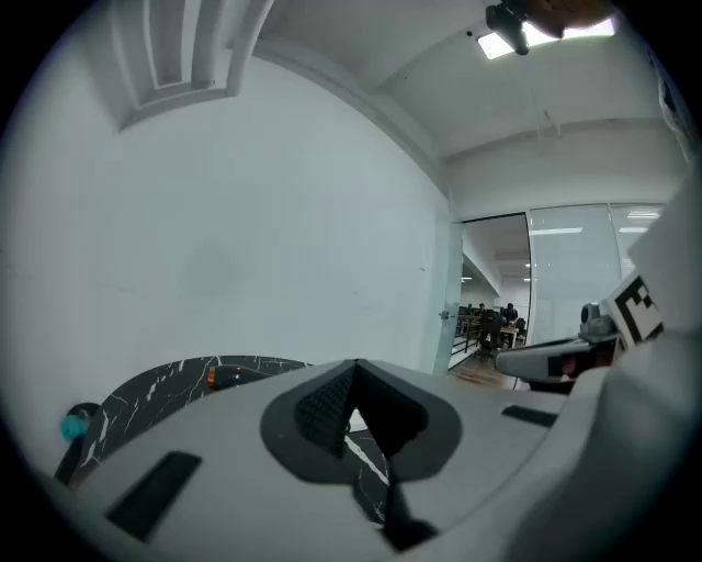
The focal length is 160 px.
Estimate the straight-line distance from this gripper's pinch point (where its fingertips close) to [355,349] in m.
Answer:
0.993

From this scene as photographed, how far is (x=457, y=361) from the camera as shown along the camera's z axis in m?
2.848

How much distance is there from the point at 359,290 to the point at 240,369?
77.3cm

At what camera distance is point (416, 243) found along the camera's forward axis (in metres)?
1.429

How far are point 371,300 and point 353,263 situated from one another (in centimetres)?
27.7

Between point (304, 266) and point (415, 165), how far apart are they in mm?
1609

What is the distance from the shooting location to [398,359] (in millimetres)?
1315

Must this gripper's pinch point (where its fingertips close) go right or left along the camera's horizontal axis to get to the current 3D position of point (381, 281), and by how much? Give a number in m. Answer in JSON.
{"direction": "right", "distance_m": 0.204}

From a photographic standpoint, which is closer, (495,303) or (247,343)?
(247,343)

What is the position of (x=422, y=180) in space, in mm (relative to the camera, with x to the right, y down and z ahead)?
(776, -1092, 1549)

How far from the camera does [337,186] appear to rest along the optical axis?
91.1 centimetres

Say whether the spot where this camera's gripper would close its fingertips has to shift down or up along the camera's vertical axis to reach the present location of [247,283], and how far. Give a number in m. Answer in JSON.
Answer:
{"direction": "up", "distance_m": 0.043}

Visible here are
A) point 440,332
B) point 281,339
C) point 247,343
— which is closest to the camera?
point 247,343

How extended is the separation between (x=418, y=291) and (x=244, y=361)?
139.3 cm

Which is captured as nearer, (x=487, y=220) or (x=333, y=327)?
(x=333, y=327)

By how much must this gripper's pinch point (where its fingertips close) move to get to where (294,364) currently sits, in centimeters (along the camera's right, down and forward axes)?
(-24.9, 30.4, 53.2)

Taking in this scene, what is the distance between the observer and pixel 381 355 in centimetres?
117.7

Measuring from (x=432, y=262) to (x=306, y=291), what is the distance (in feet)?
4.448

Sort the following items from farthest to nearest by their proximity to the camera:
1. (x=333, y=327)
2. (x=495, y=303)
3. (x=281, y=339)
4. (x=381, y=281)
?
(x=495, y=303) → (x=381, y=281) → (x=333, y=327) → (x=281, y=339)

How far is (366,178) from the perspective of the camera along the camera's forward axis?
41.57 inches

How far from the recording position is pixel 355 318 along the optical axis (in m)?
1.016

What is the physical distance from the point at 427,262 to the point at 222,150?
1.734 metres

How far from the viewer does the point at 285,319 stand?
74.9cm

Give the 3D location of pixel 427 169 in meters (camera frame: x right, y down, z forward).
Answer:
(0.900, -1.323, 1.640)

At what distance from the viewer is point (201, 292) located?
1.723ft

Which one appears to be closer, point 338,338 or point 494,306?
point 338,338

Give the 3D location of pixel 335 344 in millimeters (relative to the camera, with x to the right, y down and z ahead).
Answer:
(-93, 365, 923)
